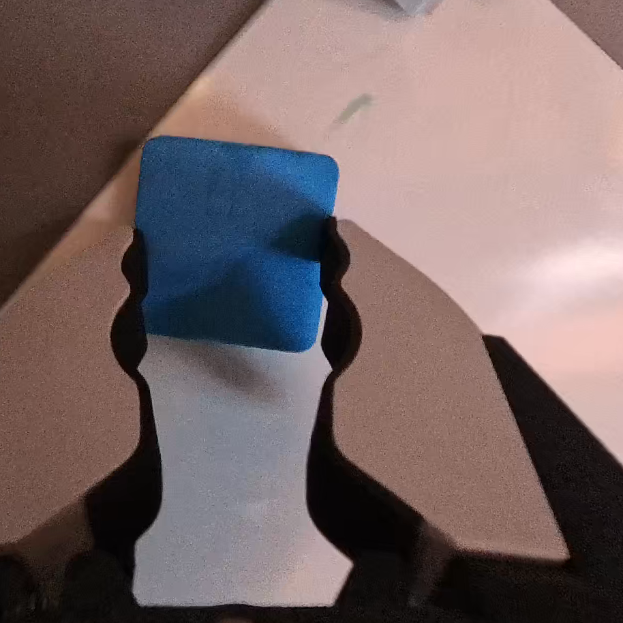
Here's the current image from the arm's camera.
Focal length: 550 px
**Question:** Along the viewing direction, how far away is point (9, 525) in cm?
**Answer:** Around 6.2 cm.

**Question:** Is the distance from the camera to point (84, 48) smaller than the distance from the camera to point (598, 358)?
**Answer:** Yes.

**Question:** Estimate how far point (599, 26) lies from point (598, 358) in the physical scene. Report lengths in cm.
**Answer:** About 9.0 cm, straight-line.

